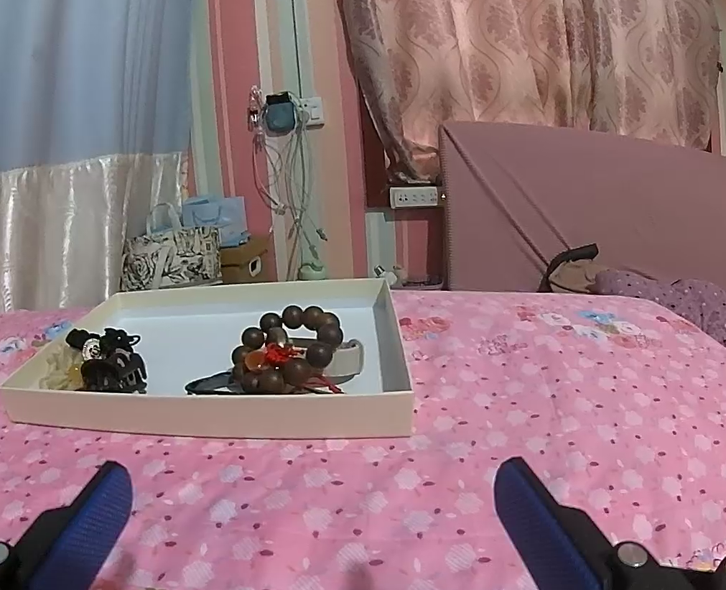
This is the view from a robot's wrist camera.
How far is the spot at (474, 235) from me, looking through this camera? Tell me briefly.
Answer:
The camera is 1238 mm from the spot at (474, 235).
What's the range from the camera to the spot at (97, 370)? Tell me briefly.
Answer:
301 mm from the camera.
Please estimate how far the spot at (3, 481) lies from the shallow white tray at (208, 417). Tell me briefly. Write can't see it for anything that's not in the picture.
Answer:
Close to 161 mm.
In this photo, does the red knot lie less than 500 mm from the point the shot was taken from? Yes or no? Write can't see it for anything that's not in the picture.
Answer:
Yes.
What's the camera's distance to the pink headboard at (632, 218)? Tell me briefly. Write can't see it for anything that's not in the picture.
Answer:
Estimated at 1229 mm.
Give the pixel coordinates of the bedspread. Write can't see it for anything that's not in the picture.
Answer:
(560, 435)
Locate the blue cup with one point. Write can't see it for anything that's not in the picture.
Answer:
can't see it
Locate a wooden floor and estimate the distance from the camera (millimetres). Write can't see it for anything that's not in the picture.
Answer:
can't see it
